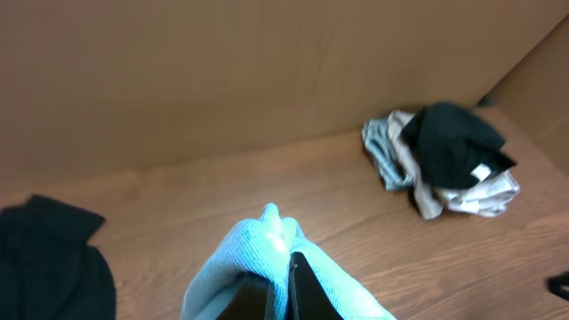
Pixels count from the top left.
pixel (314, 147) depth: 77.1 cm
closer: pixel (531, 51) or pixel (508, 257): pixel (508, 257)
Euclidean distance pixel (120, 204) to pixel (354, 205): 51.9 cm
pixel (354, 205) depth value: 67.8 cm
pixel (39, 252) camera range: 53.1 cm
pixel (26, 190) z distance from camera: 60.6 cm
